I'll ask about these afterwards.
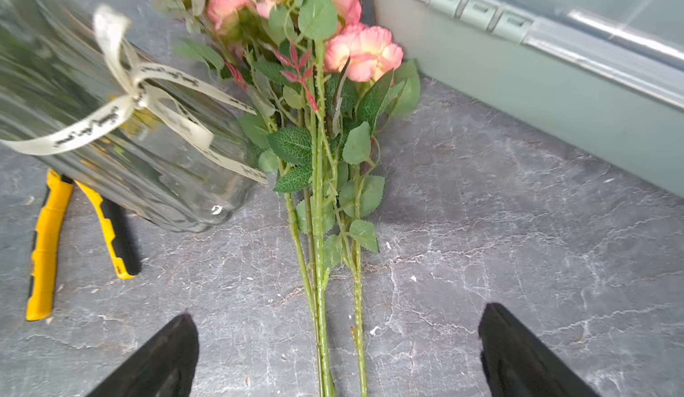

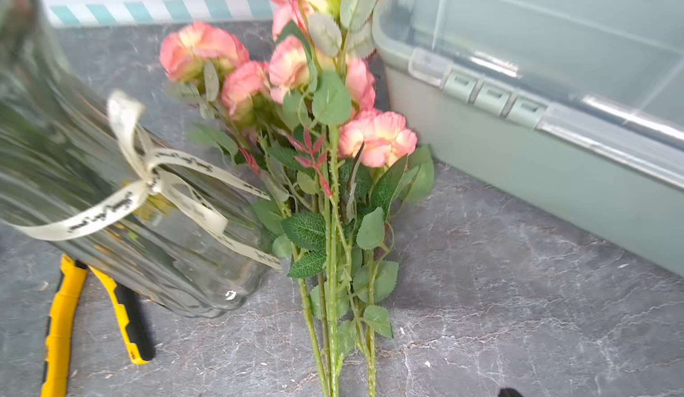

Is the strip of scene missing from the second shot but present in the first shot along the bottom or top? bottom
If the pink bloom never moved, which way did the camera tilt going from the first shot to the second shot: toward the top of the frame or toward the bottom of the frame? toward the top of the frame
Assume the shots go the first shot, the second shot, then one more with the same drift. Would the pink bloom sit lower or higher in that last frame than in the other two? lower
